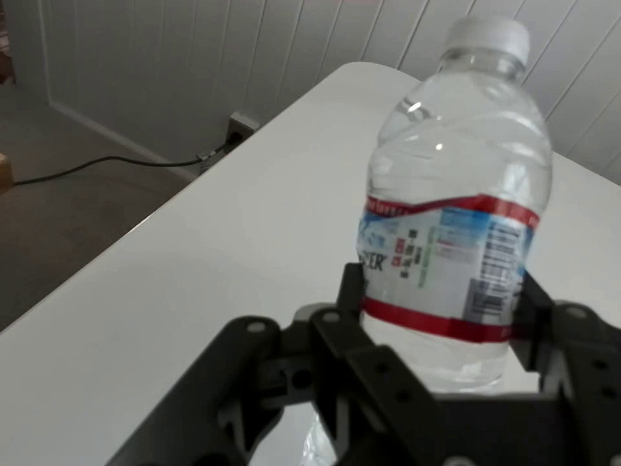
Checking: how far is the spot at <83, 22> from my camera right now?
About 130.6 cm.
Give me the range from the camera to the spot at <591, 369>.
About 9.1 cm.
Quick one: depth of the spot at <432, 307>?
About 13.8 cm.
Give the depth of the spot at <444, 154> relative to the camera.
About 14.1 cm.
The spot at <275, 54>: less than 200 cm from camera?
Yes.
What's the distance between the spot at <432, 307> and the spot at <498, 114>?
About 6.2 cm.
